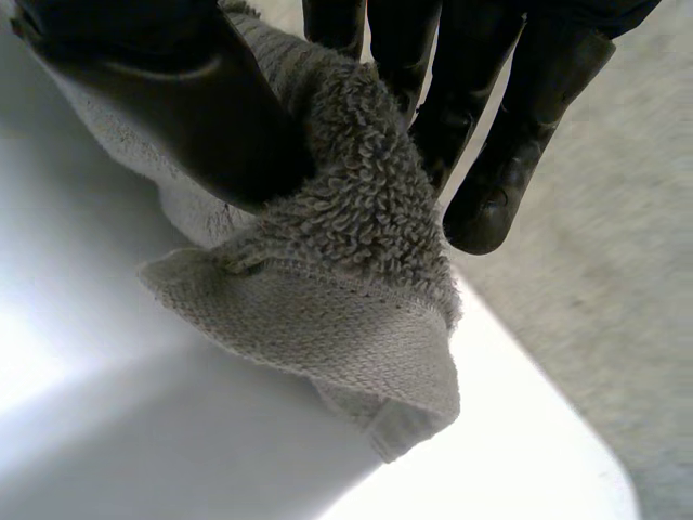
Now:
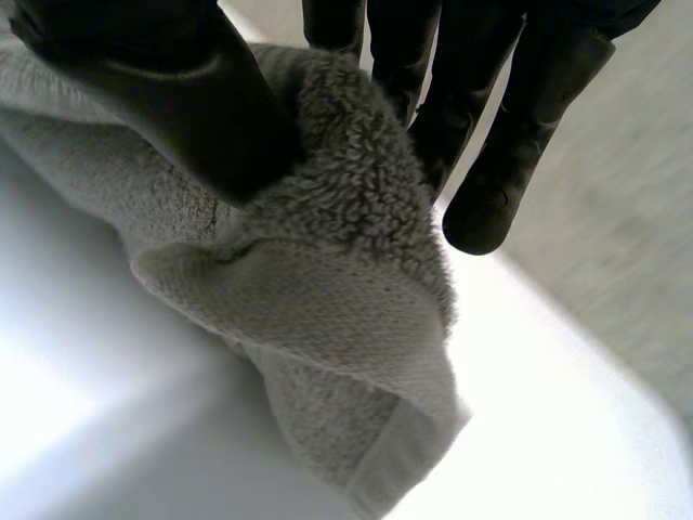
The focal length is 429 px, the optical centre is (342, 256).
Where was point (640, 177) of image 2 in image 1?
[614, 224]
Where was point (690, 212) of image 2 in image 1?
[659, 266]
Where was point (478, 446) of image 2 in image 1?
[419, 493]
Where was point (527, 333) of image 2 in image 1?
[486, 370]
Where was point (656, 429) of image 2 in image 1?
[605, 484]
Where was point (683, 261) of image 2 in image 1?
[648, 314]
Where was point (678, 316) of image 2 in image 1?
[637, 370]
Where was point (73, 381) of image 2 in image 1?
out of view
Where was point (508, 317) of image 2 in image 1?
[468, 352]
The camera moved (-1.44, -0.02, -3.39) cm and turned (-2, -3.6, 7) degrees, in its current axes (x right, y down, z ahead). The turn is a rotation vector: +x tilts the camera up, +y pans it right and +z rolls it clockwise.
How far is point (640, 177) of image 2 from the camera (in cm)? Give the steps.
Same point in image 1: (614, 224)
Lens distortion: small
With the camera's turn undone = (614, 224) rotated by (2, 3.6, -7) degrees = (647, 171)
Disparity in x = 647 - 640 = 7 px, too small to triangulate
Depth by eye ~ 59.2 cm
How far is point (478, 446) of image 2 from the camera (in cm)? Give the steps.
Same point in image 1: (419, 493)
Lens distortion: small
With the camera's turn undone = (419, 493) rotated by (2, 3.6, -7) degrees = (473, 465)
Disparity in y = 465 - 446 = 19 px
Pixels from centre = 465 - 256 = 209 px
Depth = (focal length * move down - pixels from centre * move ahead) / disparity = (429 * (-0.02) - 209 * (-3.39)) / 19 = (-8.58 - (-708.51)) / 19 = 699.93 / 19 = 36.8 cm
